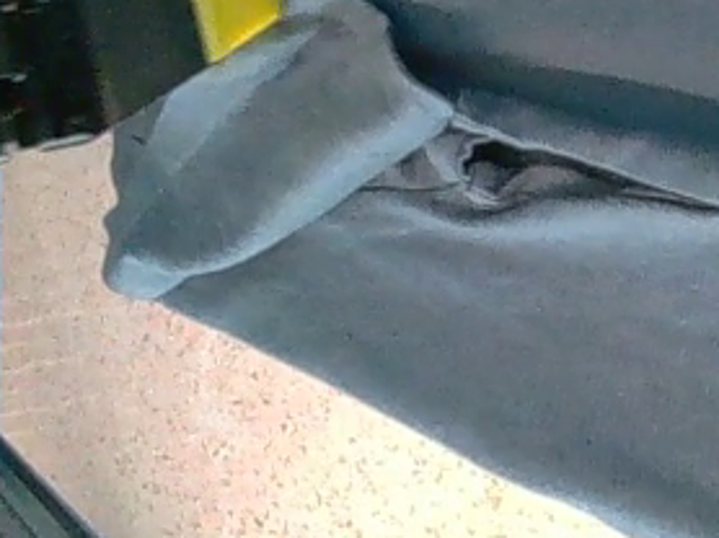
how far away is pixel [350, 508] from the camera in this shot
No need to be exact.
approximately 41 centimeters

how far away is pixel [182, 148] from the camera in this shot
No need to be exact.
approximately 45 centimeters

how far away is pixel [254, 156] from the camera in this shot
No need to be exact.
approximately 41 centimeters

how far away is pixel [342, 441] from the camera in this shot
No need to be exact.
approximately 40 centimeters

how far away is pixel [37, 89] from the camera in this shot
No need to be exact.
approximately 32 centimeters

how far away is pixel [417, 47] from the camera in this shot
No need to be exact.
approximately 34 centimeters

